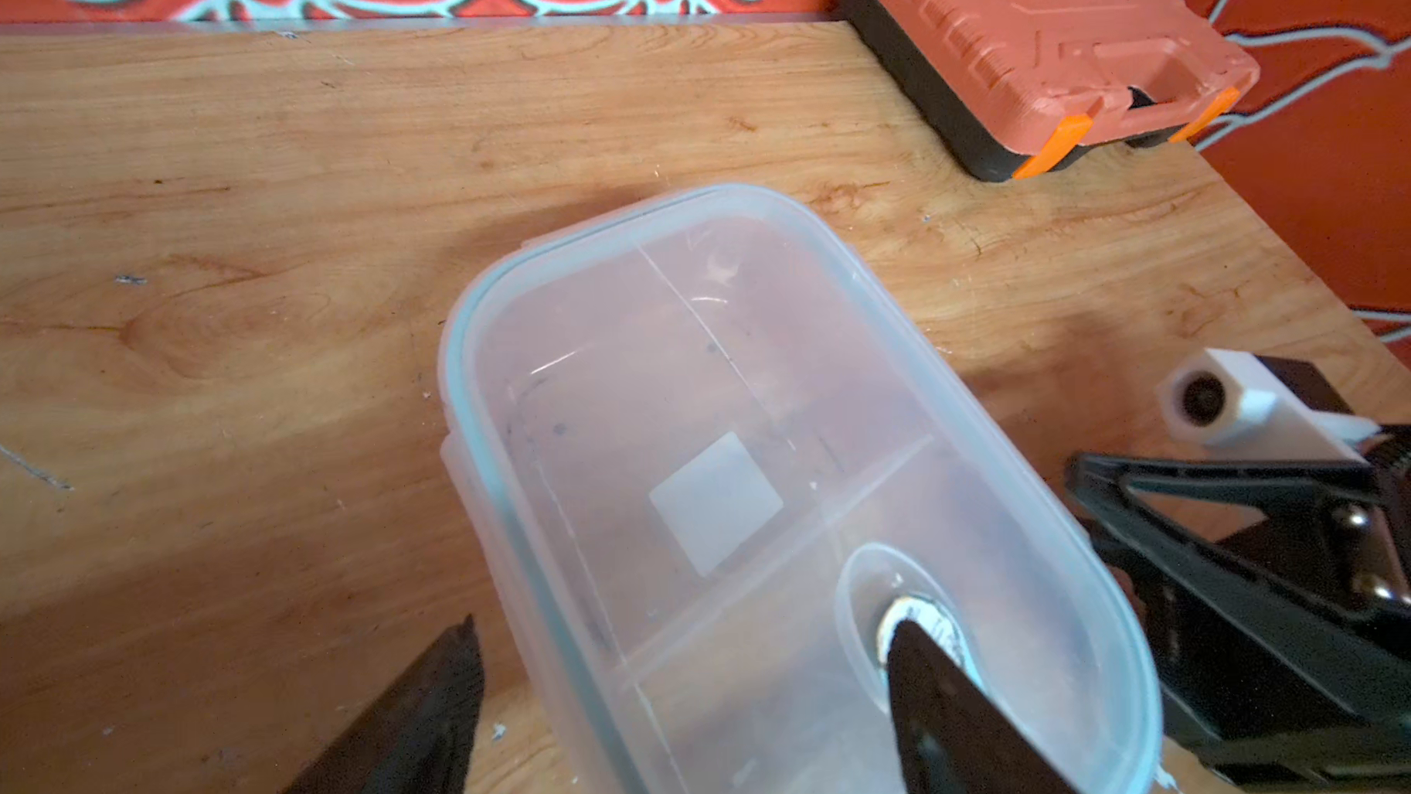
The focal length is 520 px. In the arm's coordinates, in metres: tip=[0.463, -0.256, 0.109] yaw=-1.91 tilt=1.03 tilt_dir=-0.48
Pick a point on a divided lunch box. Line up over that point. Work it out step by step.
Divided lunch box: pixel (728, 464)
Spot straight below the gripper: (617, 668)
Error right in the image ≈ 0.040 m
Error up in the image ≈ 0.067 m
Image right, in the arm's axes = (cos(yaw), sin(yaw)) = (cos(-1.91), sin(-1.91)) = (-0.333, -0.943)
Image up, in the arm's axes = (-sin(yaw), cos(yaw)) = (0.943, -0.333)
Move = error right × image right + error up × image up = 0.040 × (-0.333, -0.943) + 0.067 × (0.943, -0.333) = (0.050, -0.060) m
New position = tip + move = (0.463, -0.256) + (0.050, -0.060) = (0.513, -0.316) m
Distance to move = √(0.050² + (-0.060)²) = 0.078 m
Lined up before moving (within 0.02 m)? 0.078 ≥ 0.02, so no
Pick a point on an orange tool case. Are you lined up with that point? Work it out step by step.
Orange tool case: pixel (1048, 55)
Spot straight below the gripper: (617, 668)
Error right in the image ≈ 0.235 m
Error up in the image ≈ 0.301 m
Image right, in the arm's axes = (cos(yaw), sin(yaw)) = (cos(-1.91), sin(-1.91)) = (-0.333, -0.943)
Image up, in the arm's axes = (-sin(yaw), cos(yaw)) = (0.943, -0.333)
Move = error right × image right + error up × image up = 0.235 × (-0.333, -0.943) + 0.301 × (0.943, -0.333) = (0.206, -0.322) m
New position = tip + move = (0.463, -0.256) + (0.206, -0.322) = (0.669, -0.578) m
Distance to move = √(0.206² + (-0.322)²) = 0.382 m
Lined up (within 0.02 m)? 0.382 ≥ 0.02, so no
